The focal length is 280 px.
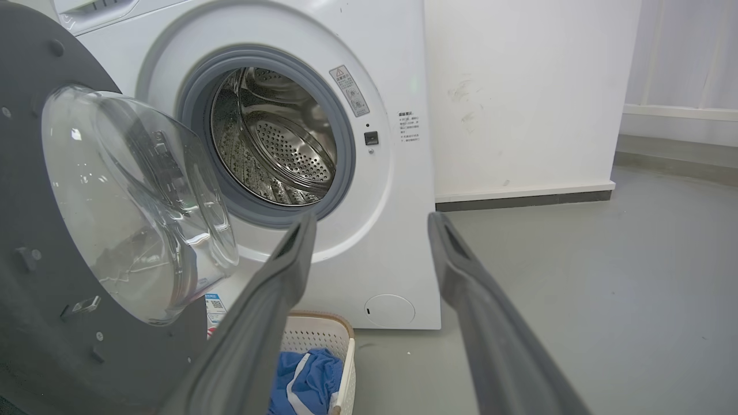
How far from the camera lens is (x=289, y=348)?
0.643 m

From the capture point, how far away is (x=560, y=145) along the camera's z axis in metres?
0.970

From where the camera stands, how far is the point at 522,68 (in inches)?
34.58

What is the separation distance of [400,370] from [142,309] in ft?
1.724

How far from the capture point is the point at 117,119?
263 millimetres

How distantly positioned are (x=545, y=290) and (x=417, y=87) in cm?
64.4

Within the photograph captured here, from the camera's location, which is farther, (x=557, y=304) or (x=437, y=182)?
(x=437, y=182)

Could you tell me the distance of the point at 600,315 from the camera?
2.105ft

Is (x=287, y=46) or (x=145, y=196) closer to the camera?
(x=145, y=196)

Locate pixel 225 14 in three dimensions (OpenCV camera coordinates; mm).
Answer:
(-211, -290, 424)

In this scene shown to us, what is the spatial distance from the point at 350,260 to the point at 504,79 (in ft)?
2.520

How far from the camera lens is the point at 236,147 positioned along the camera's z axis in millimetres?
822

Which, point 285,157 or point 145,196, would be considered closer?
point 145,196

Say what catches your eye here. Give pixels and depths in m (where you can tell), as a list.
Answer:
- clear glass bowl [132,201]
- white perforated laundry basket [313,331]: 0.613 m
- white washing machine [392,69]: 0.409 m
- washing machine door [28,190]

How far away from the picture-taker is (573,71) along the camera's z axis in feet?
2.810

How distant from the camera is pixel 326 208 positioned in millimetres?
558

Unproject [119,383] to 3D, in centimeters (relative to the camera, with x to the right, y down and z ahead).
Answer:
(-19.3, 14.0, 21.5)

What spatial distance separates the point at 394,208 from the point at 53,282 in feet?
1.397
